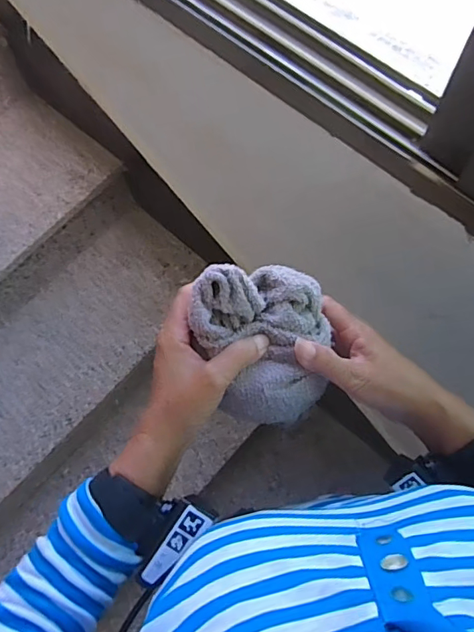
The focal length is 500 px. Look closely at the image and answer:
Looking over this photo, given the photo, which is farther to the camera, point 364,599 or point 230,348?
point 230,348

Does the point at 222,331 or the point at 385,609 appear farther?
the point at 222,331

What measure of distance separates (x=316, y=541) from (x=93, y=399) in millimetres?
824

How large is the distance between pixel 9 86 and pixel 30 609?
1.021 metres

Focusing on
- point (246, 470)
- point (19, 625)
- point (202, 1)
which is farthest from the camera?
point (246, 470)

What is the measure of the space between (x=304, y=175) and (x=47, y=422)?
705 mm

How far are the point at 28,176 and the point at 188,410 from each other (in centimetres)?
83.3

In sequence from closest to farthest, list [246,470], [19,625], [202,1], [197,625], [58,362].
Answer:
1. [197,625]
2. [19,625]
3. [202,1]
4. [58,362]
5. [246,470]

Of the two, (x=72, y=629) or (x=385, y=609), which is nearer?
(x=385, y=609)

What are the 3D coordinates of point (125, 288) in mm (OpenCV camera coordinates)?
(-246, -58, 1116)

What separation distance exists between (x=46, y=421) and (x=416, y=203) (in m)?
0.827

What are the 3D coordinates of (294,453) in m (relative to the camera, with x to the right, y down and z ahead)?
(0.147, 0.351, 1.258)

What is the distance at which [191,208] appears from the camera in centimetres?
92.1

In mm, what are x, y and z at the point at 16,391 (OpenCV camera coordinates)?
(-454, 156, 1038)

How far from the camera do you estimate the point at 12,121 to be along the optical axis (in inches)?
41.77

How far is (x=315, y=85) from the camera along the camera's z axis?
0.530 m

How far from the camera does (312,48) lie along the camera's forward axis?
546mm

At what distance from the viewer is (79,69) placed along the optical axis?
829mm

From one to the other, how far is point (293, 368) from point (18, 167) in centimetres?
87.0

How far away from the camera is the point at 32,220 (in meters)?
0.992

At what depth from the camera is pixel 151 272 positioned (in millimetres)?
1131

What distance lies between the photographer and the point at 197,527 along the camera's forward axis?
369 millimetres

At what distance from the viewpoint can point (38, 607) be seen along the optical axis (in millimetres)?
326
